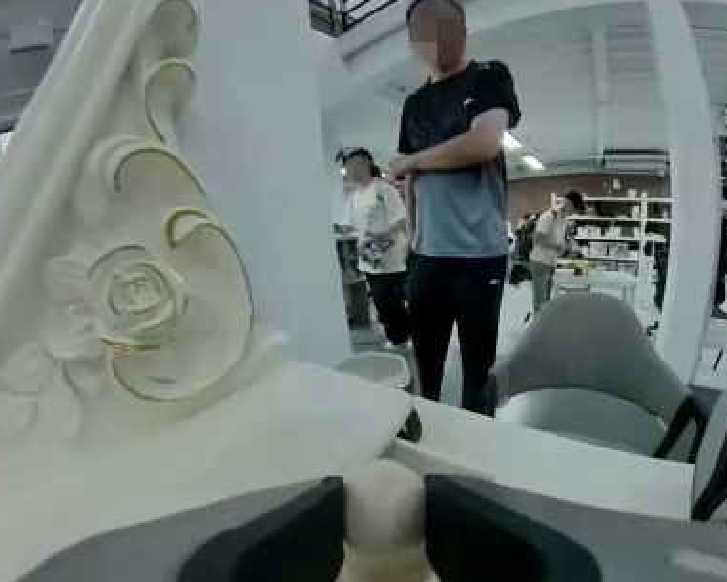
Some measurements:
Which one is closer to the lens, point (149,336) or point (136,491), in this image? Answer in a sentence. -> Point (136,491) is the nearer one.
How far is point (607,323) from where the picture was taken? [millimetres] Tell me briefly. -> Close to 613 millimeters.
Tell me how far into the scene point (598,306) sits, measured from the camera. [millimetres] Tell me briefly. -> Depth: 641 millimeters.
